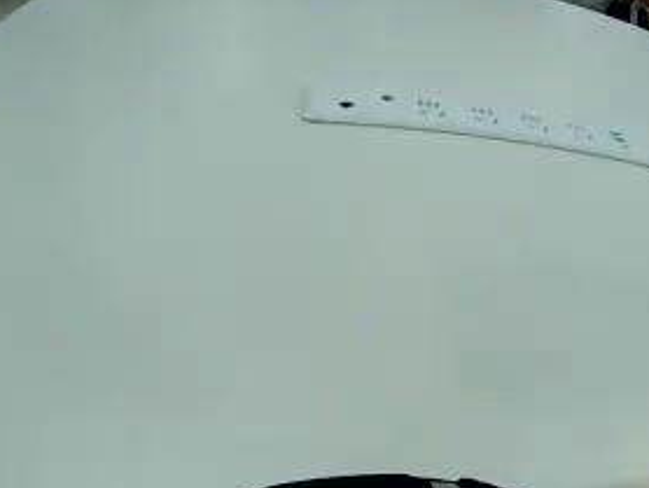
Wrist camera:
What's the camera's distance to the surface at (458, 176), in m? about 0.287 m
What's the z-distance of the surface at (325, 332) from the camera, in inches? about 7.7 in
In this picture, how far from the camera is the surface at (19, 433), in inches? about 6.0 in
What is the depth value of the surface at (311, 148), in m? about 0.295 m
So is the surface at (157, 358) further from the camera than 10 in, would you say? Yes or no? no
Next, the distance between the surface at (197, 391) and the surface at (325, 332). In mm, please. about 56 mm
